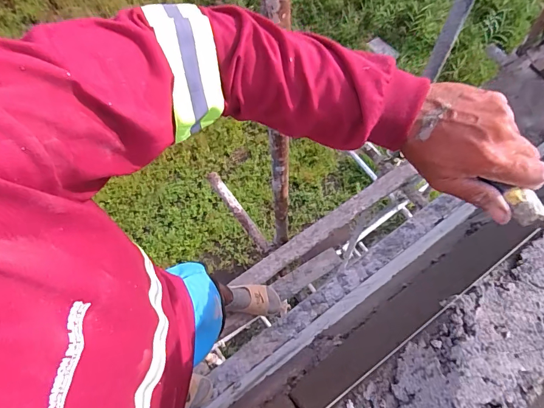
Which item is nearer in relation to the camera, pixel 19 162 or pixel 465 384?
pixel 19 162

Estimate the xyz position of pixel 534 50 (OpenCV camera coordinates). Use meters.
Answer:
(1.194, -0.700, 1.859)

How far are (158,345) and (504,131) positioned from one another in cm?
38.6

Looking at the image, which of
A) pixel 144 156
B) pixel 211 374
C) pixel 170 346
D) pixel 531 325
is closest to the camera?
pixel 144 156

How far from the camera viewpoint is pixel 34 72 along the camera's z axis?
0.221 meters

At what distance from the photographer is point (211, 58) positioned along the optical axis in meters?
0.337

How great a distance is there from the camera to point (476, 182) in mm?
347

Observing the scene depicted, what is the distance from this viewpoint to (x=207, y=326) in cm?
76.9

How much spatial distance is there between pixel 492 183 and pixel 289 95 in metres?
0.194

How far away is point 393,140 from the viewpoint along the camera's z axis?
1.225 feet

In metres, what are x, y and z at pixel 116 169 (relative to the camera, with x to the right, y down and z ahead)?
(-0.134, -0.030, 0.313)

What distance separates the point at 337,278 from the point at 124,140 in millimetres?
1292

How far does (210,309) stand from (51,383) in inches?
23.05

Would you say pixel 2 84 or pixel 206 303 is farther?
pixel 206 303

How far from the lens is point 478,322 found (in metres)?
0.370

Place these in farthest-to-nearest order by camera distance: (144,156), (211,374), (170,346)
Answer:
(211,374)
(170,346)
(144,156)

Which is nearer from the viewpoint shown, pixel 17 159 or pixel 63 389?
pixel 17 159

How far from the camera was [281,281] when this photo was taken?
4.866 feet

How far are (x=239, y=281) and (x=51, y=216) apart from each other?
129.3cm

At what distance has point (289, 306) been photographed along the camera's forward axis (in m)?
1.451

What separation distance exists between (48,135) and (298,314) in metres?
1.323

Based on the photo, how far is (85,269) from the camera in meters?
0.256

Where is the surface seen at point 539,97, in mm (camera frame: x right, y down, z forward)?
(1172, -467, 1787)
